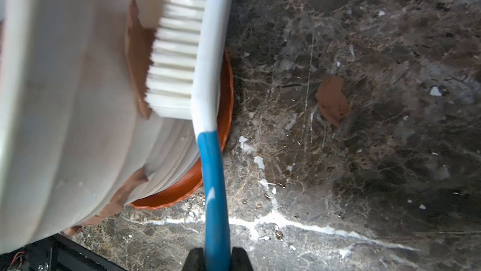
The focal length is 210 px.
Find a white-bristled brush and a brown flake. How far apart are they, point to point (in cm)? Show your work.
White-bristled brush: pixel (180, 42), depth ≈ 9.3 cm
Brown flake: pixel (333, 99), depth ≈ 17.5 cm
Offset in the image plane ≈ 11.5 cm
Depth offset = 17.5 - 9.3 = 8.2 cm
Total distance = √(offset in the image plane² + depth offset²) = √(11.5² + 8.2²) = 14.1 cm
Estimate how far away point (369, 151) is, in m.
0.165
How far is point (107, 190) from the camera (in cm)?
10.6
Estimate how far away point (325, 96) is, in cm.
17.7
